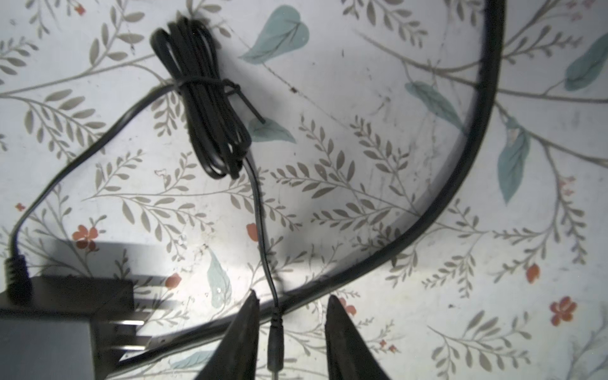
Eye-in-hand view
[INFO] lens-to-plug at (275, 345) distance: 10.1 cm
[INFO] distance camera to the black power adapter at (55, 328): 8.8 cm
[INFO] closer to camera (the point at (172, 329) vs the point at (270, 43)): the point at (270, 43)
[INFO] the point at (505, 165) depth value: 10.8 cm
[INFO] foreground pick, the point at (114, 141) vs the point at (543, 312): the point at (114, 141)
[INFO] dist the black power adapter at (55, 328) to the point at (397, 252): 15.5 cm
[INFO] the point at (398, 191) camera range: 10.9 cm
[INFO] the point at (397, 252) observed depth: 11.1 cm
